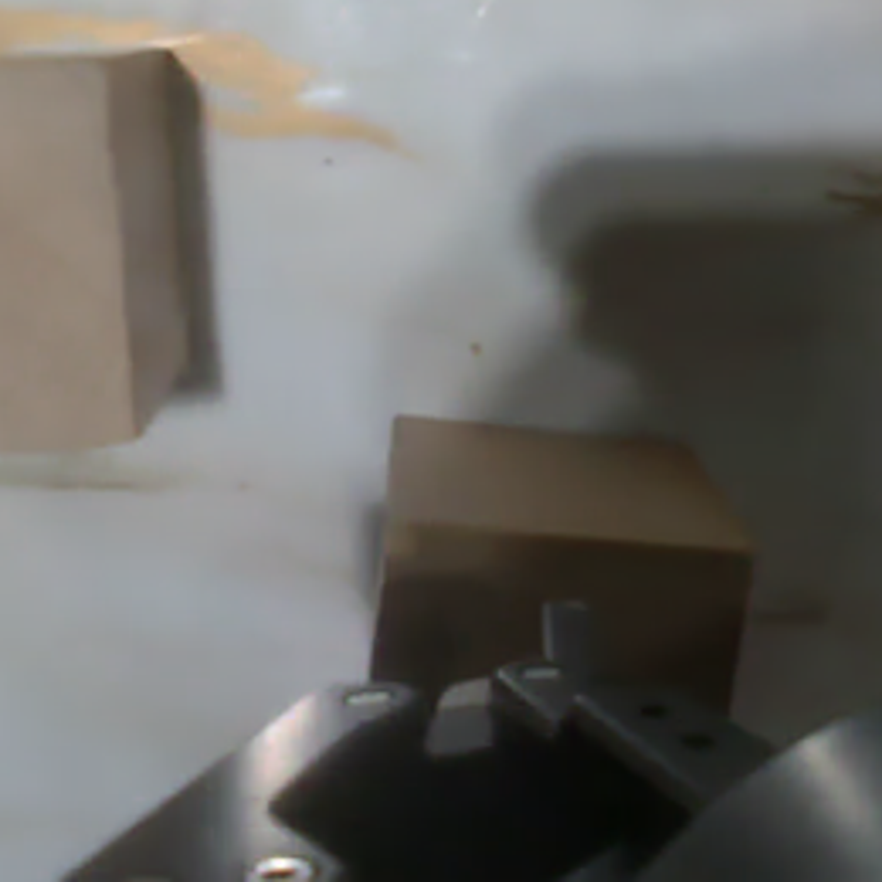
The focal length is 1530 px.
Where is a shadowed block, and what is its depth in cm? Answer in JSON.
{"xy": [541, 520], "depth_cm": 24.1}
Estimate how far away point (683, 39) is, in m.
0.28
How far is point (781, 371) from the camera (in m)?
0.30
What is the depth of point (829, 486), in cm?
30.2
